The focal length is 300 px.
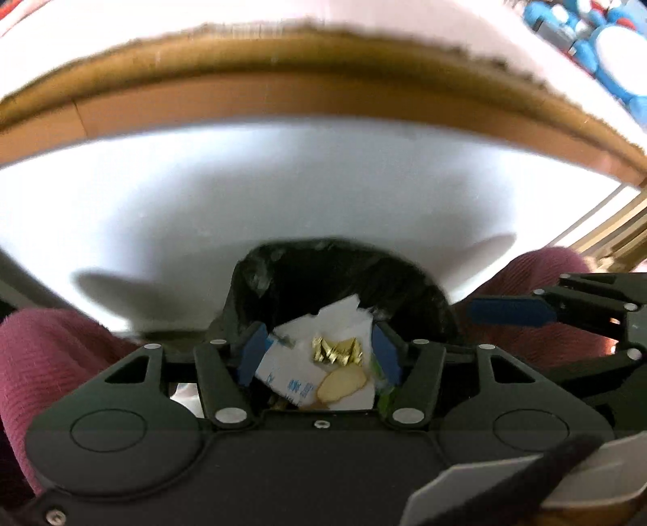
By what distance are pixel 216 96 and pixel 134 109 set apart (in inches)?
2.18

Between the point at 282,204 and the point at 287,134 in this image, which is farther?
the point at 282,204

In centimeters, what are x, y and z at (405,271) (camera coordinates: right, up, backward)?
(10.3, -2.0, -36.2)

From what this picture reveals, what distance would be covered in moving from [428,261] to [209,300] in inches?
14.06

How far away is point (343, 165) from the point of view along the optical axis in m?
0.259

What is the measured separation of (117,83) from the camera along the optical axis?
115mm

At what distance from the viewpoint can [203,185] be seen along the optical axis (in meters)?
0.253

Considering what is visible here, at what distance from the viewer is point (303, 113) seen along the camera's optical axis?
178 millimetres

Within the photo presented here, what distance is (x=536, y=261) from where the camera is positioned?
1.007 ft

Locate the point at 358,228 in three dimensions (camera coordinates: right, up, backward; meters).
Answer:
(0.042, 0.032, -0.349)

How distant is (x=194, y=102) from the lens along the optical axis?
0.502ft

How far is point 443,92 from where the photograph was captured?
15.7 cm

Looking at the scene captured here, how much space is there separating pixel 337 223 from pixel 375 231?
5.2 centimetres

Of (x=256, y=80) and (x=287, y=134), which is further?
(x=287, y=134)

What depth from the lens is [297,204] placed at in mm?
297

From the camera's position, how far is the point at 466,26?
0.121 metres

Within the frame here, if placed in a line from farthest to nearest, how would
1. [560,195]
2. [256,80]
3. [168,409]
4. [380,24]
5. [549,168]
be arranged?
[560,195]
[549,168]
[256,80]
[380,24]
[168,409]

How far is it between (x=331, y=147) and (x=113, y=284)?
0.389 meters

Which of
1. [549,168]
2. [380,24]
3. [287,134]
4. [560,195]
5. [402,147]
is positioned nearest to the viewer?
[380,24]

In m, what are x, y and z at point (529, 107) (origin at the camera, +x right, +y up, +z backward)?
(0.148, 0.105, -0.158)

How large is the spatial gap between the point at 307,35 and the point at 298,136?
0.109 m

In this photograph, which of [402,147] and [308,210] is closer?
[402,147]
